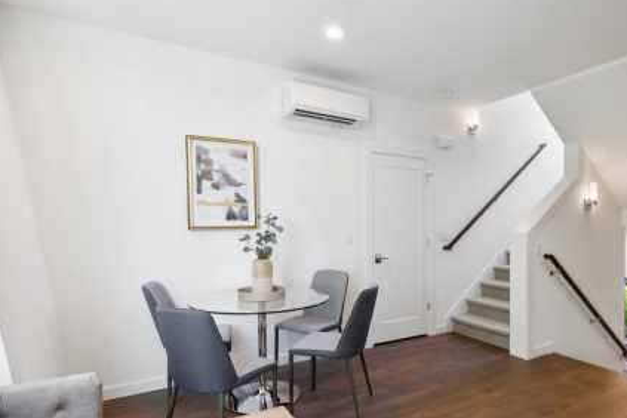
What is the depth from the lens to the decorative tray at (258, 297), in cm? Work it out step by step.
Edges: (236, 294), (285, 293)
Physical size parallel to the image plane: about 34.0 cm
Size in the image = sqrt((285 - 236)^2 + (294 - 293)^2) = 49 px
Focal length: about 390 px
Depth = focal length * physical size / size in the image = 390 * 34.0 / 49 = 270.6 cm
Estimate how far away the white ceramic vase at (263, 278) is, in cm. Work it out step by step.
Edges: (262, 258), (262, 294)
Physical size parallel to the image plane: about 25.3 cm
Size in the image = 294 - 258 = 36 px
Depth = focal length * physical size / size in the image = 390 * 25.3 / 36 = 274.1 cm
